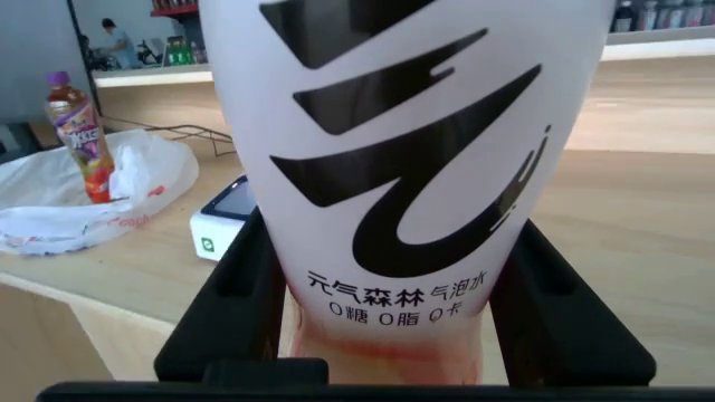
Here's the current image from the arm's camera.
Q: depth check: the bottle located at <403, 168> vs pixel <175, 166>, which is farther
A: Pixel <175, 166>.
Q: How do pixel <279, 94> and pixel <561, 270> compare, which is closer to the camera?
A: Pixel <279, 94>.
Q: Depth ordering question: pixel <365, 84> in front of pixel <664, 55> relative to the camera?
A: Yes.
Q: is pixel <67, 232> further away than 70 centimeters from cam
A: No.
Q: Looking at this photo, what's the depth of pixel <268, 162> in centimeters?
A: 6.5 centimeters.
